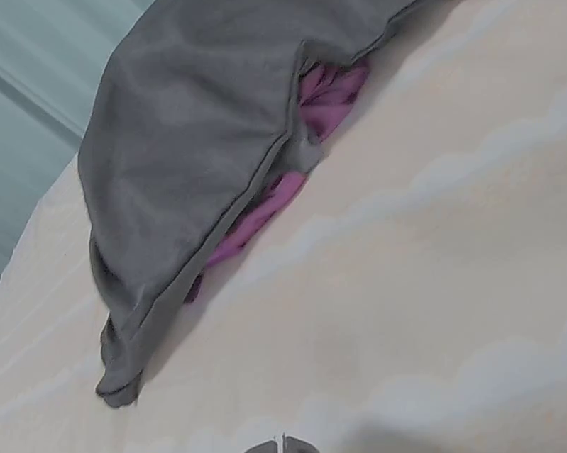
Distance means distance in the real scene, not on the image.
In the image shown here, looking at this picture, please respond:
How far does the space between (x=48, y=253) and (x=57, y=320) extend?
303 millimetres

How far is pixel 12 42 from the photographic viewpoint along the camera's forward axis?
1.16m

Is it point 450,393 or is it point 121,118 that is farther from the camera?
point 121,118

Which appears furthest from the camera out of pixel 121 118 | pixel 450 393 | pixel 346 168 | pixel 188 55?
pixel 121 118

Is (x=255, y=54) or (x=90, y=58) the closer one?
(x=255, y=54)

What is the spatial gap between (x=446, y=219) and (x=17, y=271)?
3.367 ft

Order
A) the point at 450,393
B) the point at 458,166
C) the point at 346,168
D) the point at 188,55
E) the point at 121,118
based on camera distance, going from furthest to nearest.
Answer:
the point at 121,118 > the point at 188,55 > the point at 346,168 > the point at 458,166 > the point at 450,393

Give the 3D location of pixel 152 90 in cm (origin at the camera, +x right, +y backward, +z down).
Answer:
(-8.1, -21.6, -8.6)

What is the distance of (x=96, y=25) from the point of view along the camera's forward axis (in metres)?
1.18

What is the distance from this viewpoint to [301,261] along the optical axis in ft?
0.51

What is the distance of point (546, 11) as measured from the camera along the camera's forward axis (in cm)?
13.2

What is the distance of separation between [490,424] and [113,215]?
0.647 ft

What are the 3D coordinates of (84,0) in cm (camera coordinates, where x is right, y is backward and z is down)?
(-70.4, -110.6, -82.6)

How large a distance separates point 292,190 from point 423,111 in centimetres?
7.2

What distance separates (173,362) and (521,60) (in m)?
0.21

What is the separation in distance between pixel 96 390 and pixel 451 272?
0.19 metres

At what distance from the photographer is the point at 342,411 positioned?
4.13 inches

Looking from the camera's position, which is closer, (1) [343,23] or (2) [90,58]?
(1) [343,23]

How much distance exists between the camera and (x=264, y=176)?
17.5cm

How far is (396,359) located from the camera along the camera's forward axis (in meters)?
0.10

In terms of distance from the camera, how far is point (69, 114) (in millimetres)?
1407

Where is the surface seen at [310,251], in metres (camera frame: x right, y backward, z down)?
(0.011, -0.155, 0.010)

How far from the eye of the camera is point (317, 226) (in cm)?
16.0
